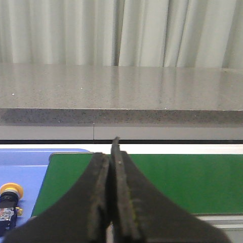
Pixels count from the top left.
Question: Find how much deeper point 22,11 is than the button near 4,209 in this image. Reply in plain English.
Answer: That's about 68.8 centimeters.

Question: Find how much deeper point 216,15 is than the green conveyor belt near 190,183 in this image. Reply in plain English.
Answer: That's about 75.3 centimeters.

Question: Find how much deeper point 115,15 is than point 168,146 in this image. Reply in plain English.
Answer: That's about 46.1 centimeters.

Question: At what distance from the camera does point 231,34 appear? Reply in plain English.
Answer: 118.6 centimeters, roughly.

Question: Range to point 236,168? Reply in plain English.
Answer: The depth is 42.4 centimeters.

Question: In the actual world, the green conveyor belt near 190,183 is how far from the button near 4,209? Reply in plain English.
Answer: I'd say 27.9 centimeters.

Question: What's the camera's distance to point 137,24? Reply in plain English.
Answer: The camera is 112.9 centimeters from point 137,24.

